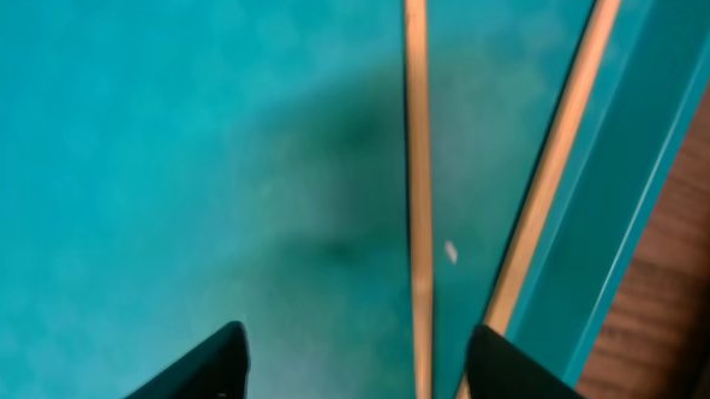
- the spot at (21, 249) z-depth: 137 mm
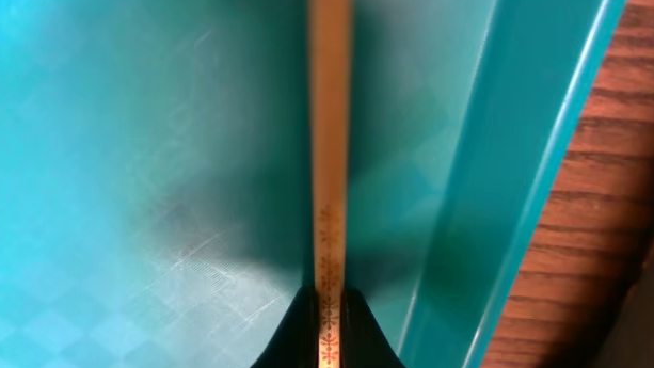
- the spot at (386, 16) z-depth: 71 mm
